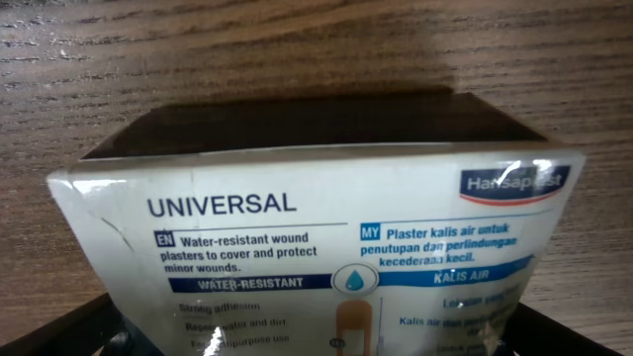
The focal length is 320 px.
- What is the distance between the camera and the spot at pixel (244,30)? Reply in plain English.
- Looks like 0.072 m.
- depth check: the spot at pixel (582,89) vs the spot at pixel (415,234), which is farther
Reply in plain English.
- The farther one is the spot at pixel (582,89).
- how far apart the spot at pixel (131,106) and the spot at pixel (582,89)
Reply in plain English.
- Roughly 0.116 m.
